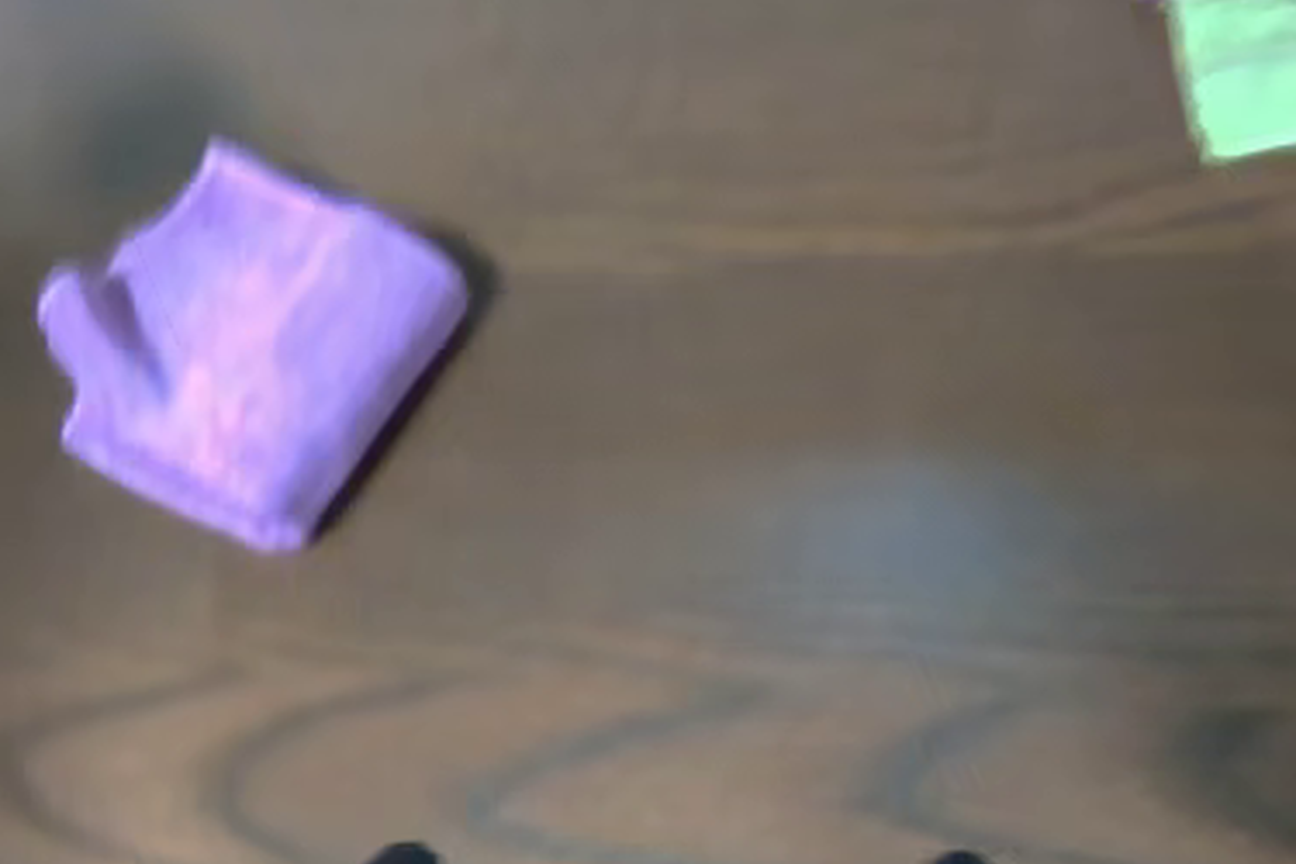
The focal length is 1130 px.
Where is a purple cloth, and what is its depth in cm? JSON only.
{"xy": [260, 323], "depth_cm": 44.6}
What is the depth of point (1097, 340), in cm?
41.6
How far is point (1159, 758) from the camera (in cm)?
34.7
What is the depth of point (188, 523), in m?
0.457
